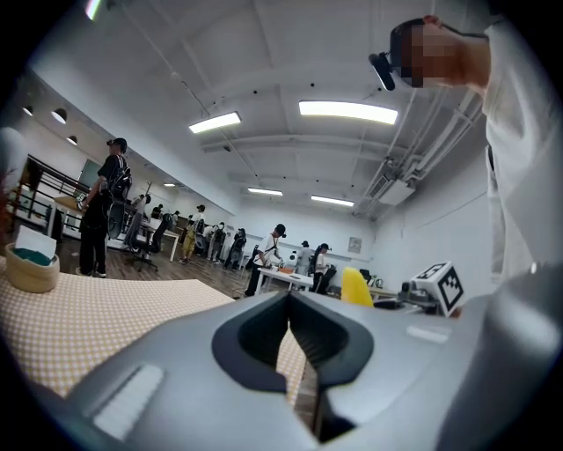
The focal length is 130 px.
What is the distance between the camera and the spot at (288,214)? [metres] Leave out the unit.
4.986
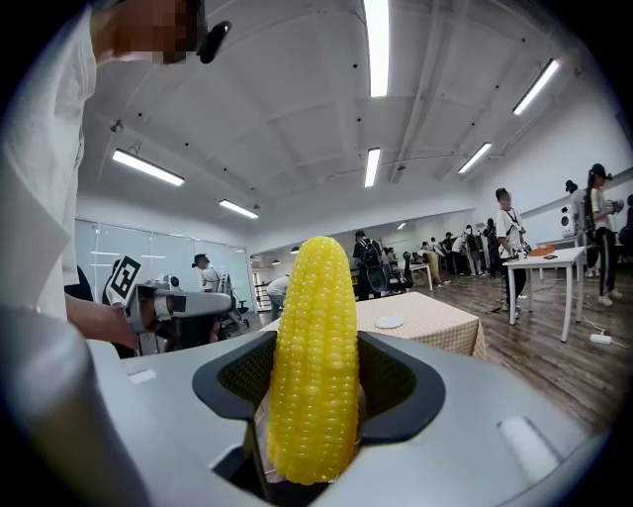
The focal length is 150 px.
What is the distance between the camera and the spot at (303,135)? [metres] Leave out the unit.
2.491
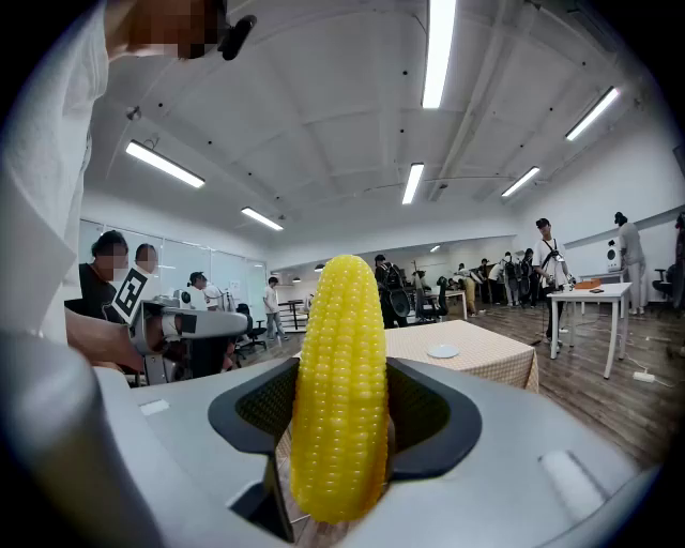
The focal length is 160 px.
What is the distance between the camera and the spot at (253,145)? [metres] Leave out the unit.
2.106
